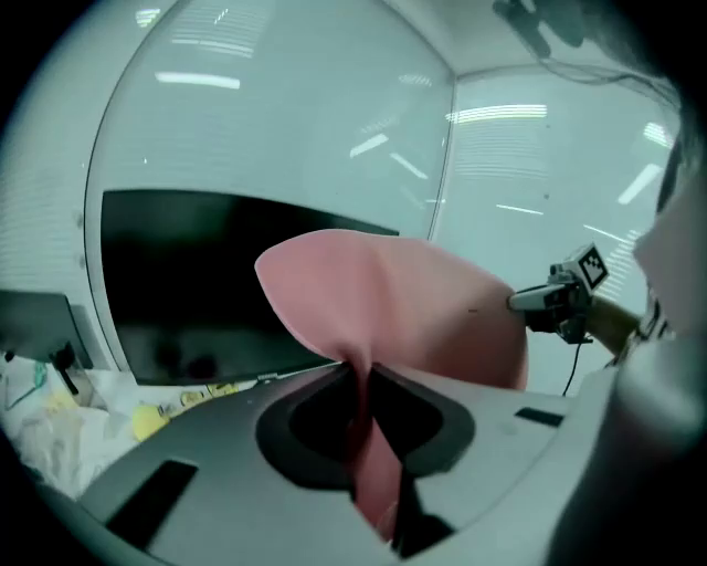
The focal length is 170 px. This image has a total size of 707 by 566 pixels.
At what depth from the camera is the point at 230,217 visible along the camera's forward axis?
212 millimetres

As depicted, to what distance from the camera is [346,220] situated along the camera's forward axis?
32.6 cm

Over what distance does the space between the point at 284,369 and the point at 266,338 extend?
0.10m

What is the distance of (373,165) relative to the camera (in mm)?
497

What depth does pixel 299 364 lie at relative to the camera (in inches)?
14.54

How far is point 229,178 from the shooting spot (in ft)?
0.97

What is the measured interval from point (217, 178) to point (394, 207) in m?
0.58

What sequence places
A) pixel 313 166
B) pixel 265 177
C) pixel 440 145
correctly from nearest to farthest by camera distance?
pixel 265 177
pixel 313 166
pixel 440 145

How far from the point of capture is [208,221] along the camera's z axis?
195mm

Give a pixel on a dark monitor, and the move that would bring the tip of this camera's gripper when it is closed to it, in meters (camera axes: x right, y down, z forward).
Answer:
(200, 289), offset (-0.261, -0.043, 0.104)

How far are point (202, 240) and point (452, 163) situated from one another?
1.04 meters

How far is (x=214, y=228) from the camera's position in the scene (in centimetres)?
20.4

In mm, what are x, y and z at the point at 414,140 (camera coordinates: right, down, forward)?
(247, -594, 551)

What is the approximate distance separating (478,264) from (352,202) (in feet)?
1.96

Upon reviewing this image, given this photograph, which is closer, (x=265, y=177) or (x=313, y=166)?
(x=265, y=177)

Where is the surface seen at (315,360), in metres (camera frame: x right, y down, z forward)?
(-0.102, 0.197, 0.391)

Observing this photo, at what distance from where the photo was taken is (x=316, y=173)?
409mm

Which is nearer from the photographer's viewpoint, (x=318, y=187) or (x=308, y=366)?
(x=308, y=366)
